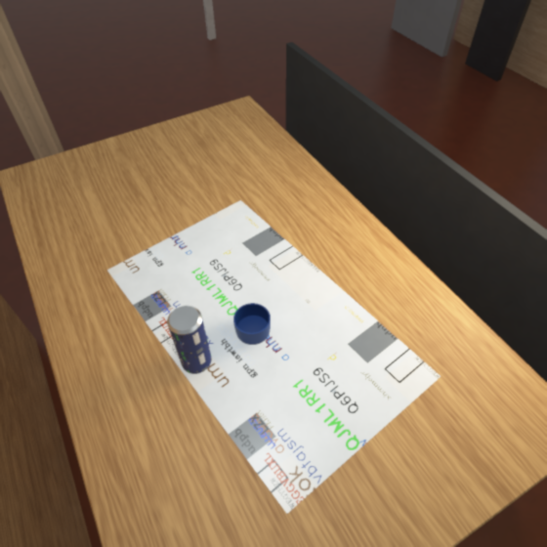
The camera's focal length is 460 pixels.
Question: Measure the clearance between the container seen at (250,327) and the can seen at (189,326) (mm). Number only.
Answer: 56

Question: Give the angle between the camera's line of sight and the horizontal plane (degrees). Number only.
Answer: 50

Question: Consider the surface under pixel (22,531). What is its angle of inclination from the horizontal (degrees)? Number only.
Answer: 90

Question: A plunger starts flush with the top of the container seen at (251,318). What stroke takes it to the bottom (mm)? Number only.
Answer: 34

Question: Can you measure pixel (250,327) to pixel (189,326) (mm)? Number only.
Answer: 173

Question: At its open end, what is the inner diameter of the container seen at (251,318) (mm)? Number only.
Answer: 61

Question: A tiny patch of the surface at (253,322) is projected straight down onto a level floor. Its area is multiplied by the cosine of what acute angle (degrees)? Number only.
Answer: 0

